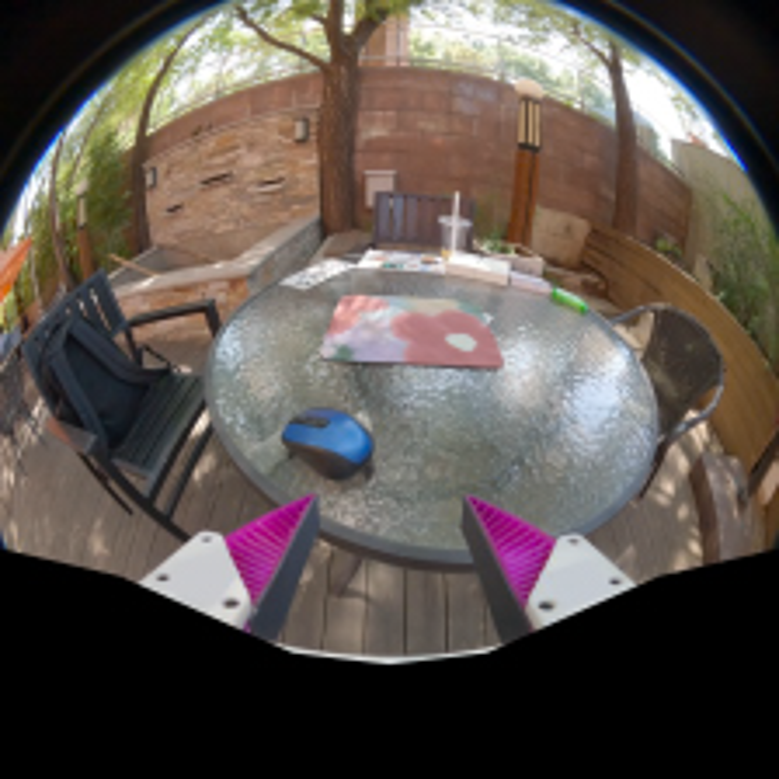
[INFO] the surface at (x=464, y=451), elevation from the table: 0 centimeters
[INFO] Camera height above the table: 24 centimeters
